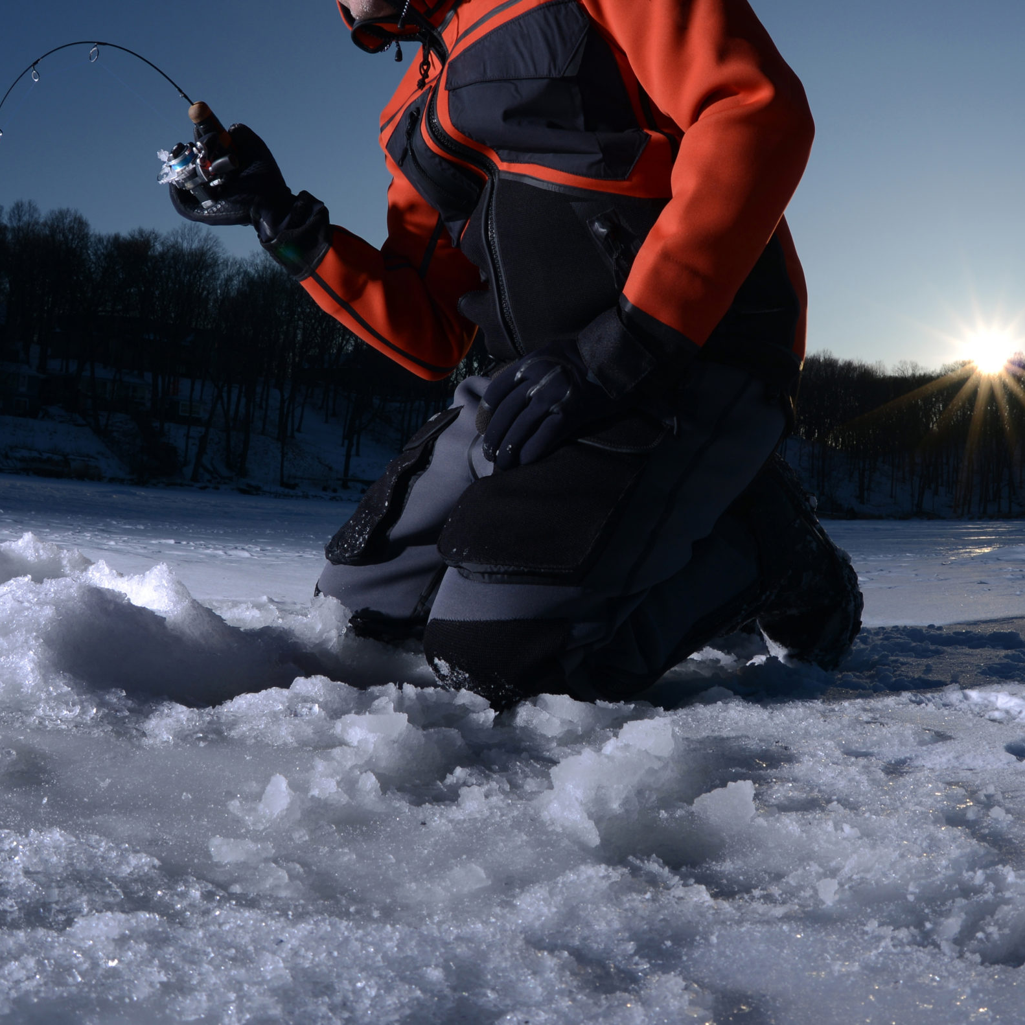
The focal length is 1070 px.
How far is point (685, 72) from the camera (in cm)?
125.7
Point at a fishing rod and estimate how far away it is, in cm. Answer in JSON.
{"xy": [176, 170], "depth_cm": 162.9}
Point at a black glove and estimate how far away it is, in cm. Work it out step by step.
Position in the image: (579, 385)
Edges: (481, 438), (679, 332)
Size in pixels = √((679 − 481)² + (438 − 332)²) = 225 px
Real size ≈ 26.2 cm
Depth = focal length × real size / size in pixels = 1070 × 26.2 / 225 = 124.6 cm
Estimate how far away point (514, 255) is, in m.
1.39
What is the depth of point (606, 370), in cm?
124.0
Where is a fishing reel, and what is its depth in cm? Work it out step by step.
Position in the image: (199, 158)
Edges: (193, 196), (208, 105)
Size in pixels = √((208 − 193)² + (196 − 105)²) = 92 px
Real size ≈ 13.9 cm
Depth = focal length × real size / size in pixels = 1070 × 13.9 / 92 = 161.7 cm
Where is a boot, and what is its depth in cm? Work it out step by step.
Position in the image: (800, 571)
Edges: (765, 465), (833, 667)
Size in pixels = √((833 − 765)² + (667 − 465)²) = 213 px
Real size ≈ 28.5 cm
Depth = focal length × real size / size in pixels = 1070 × 28.5 / 213 = 143.2 cm
